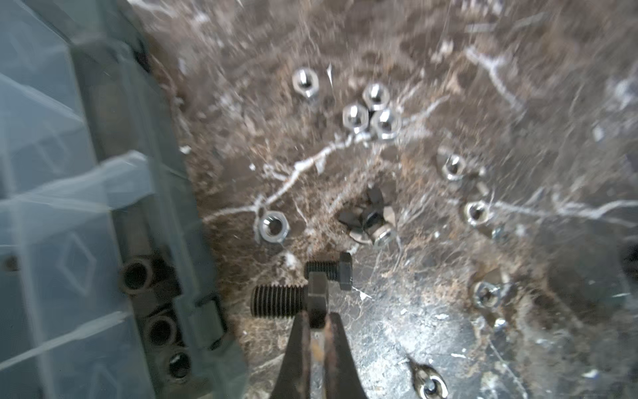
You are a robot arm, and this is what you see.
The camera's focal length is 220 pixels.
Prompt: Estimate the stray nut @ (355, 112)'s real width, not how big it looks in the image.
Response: about 2.1 cm

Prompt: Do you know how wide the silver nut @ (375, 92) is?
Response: about 2.3 cm

